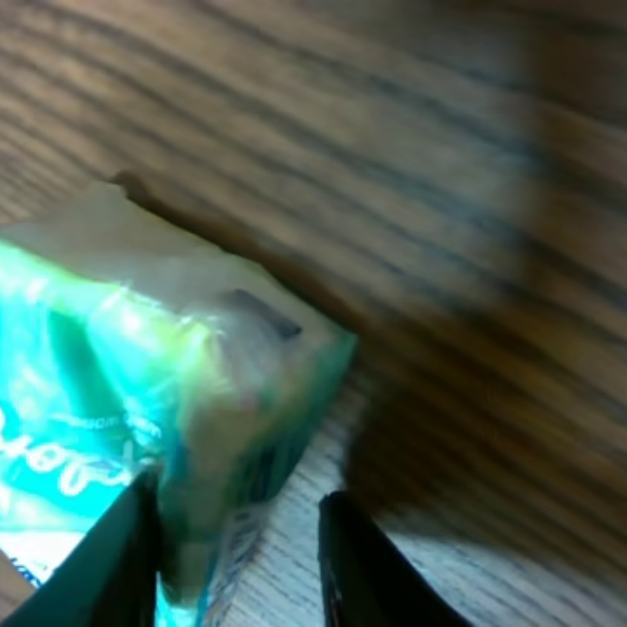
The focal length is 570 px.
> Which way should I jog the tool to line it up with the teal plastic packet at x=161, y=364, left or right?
left
